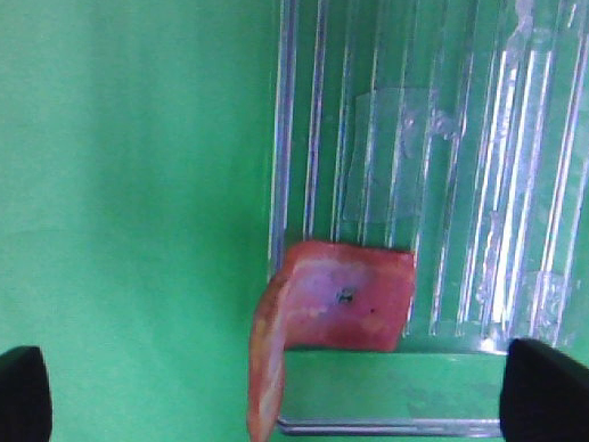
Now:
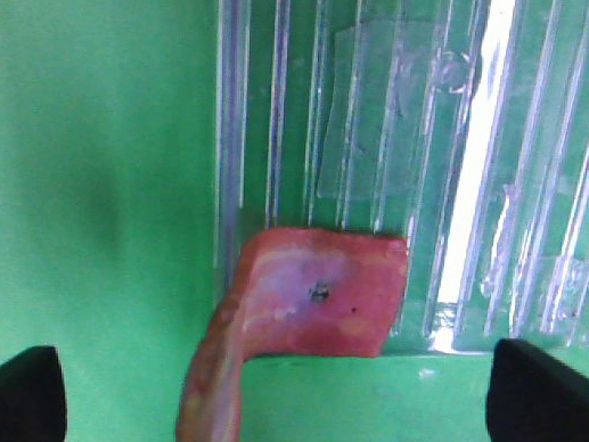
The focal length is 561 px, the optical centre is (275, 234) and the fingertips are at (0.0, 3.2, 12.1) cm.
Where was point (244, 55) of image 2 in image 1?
[290, 112]
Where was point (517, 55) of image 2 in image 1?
[494, 112]
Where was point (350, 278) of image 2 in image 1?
[369, 284]
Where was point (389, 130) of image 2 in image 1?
[397, 167]
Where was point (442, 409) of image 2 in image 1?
[443, 389]
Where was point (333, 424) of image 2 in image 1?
[356, 395]
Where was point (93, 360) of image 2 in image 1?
[168, 348]
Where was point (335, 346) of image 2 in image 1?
[358, 341]
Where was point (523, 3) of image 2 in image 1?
[496, 74]
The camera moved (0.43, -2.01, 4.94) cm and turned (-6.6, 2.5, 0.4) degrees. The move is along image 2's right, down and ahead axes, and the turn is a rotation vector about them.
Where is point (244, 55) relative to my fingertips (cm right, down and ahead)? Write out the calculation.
In image 1: (290, 112)
Lens distortion: small
Corrected for the turn = (290, 112) rotated by (6.6, -2.5, -0.4) degrees = (264, 42)
Parallax in x = 264 − 244 = 20 px
Pixels from centre = 264 − 275 = -11 px
Depth = (focal length × move right − pixels from centre × move ahead) / parallax = (561 × 0.43 − (-11) × 4.94) / 20 = (241.23 − (-54.34)) / 20 = 295.57 / 20 = 14.8 cm
Right of the camera = (x − centre x) × depth / focal length = (244 − 275) × 14.8 / 561 = -0.8 cm
Down from the camera = (y − centre y) × depth / focal length = (55 − 234) × 14.8 / 561 = -4.7 cm
From the fingertips = (right, down, depth) − fingertips = (-0.8, -4.7, 14.8) − (0.0, 3.2, 12.1) = (-0.8, -7.9, 2.7) cm
Between the fingers? no
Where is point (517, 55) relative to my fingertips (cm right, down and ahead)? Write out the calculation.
In image 1: (494, 112)
Lens distortion: small
Corrected for the turn = (494, 112) rotated by (6.6, -2.5, -0.4) degrees = (472, 43)
Parallax in x = 472 − 517 = -45 px
Pixels from centre = 472 − 275 = 197 px
Depth = (focal length × move right − pixels from centre × move ahead) / parallax = (561 × 0.43 − 197 × 4.94) / (-45) = (241.23 − 973.18) / (-45) = -731.95 / (-45) = 16.3 cm
Right of the camera = (x − centre x) × depth / focal length = (517 − 275) × 16.3 / 561 = 7.0 cm
Down from the camera = (y − centre y) × depth / focal length = (55 − 234) × 16.3 / 561 = -5.2 cm
From the fingertips = (right, down, depth) − fingertips = (7.0, -5.2, 16.3) − (0.0, 3.2, 12.1) = (7.0, -8.4, 4.2) cm
Between the fingers? no
